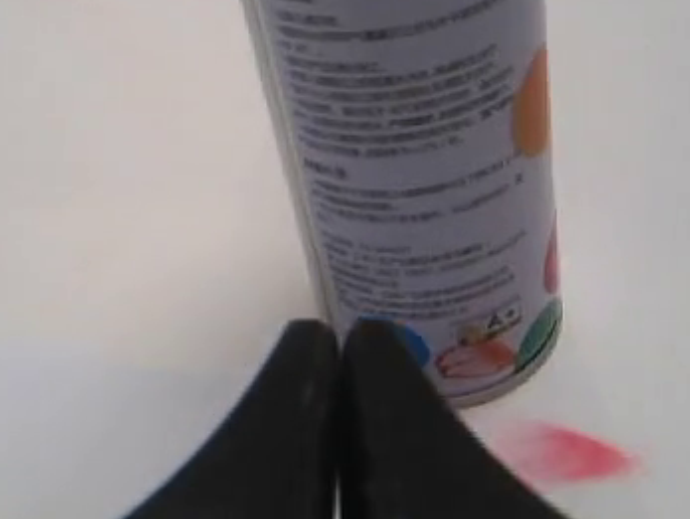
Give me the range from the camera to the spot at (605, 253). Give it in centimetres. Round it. About 28cm.
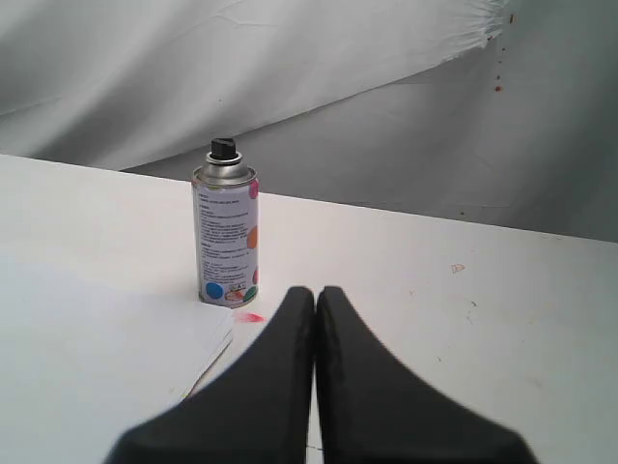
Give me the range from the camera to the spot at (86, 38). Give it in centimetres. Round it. About 102cm.
